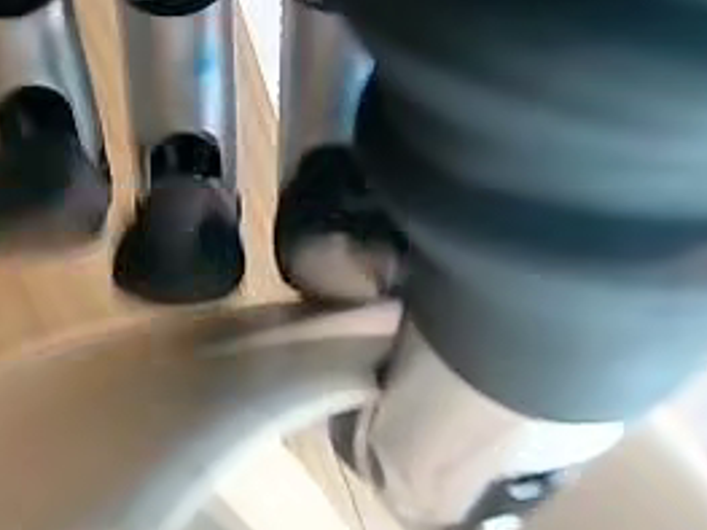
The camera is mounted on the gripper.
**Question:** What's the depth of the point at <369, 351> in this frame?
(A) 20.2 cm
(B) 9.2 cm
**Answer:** B

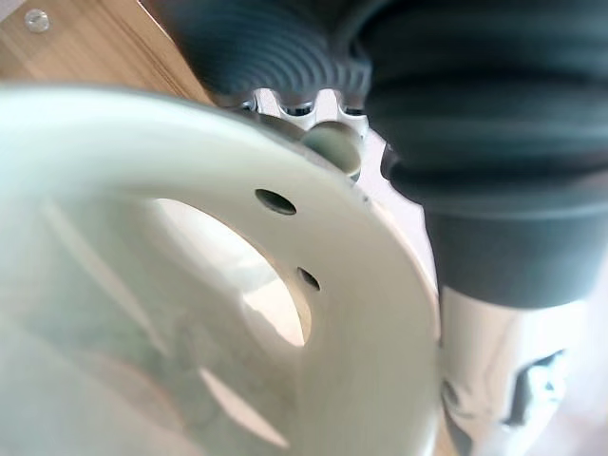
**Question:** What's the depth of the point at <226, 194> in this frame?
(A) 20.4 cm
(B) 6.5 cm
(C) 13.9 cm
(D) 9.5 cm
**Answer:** D

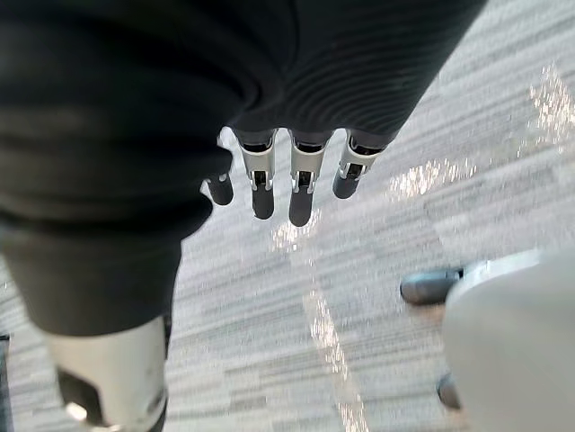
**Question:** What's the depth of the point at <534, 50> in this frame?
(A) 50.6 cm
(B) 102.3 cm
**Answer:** A

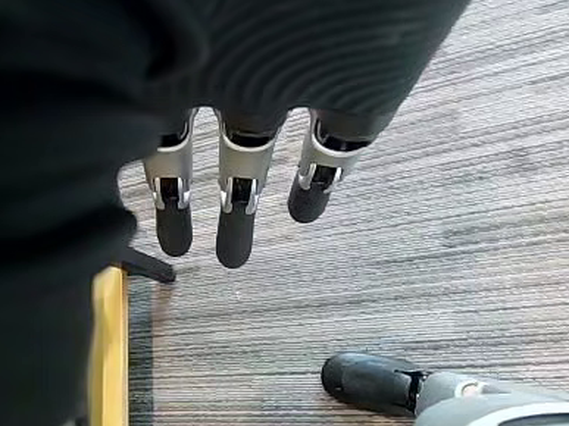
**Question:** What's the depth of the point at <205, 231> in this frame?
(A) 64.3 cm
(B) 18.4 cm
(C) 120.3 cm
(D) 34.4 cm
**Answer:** A

